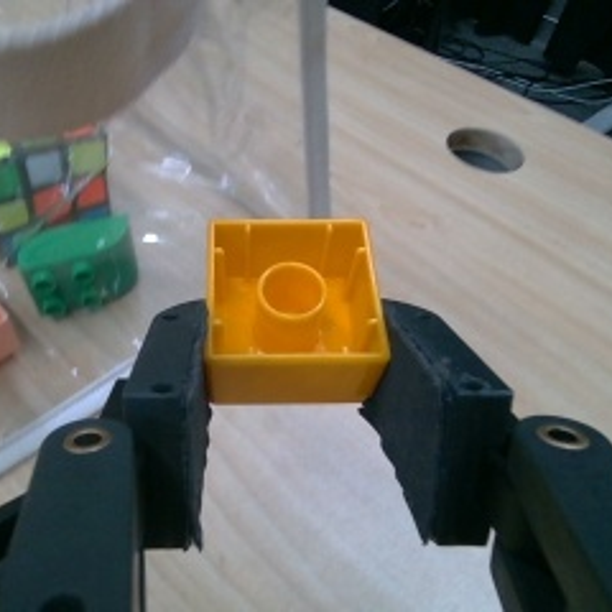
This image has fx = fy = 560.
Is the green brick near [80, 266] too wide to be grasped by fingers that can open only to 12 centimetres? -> Nope
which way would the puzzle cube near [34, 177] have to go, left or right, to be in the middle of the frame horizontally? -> Right
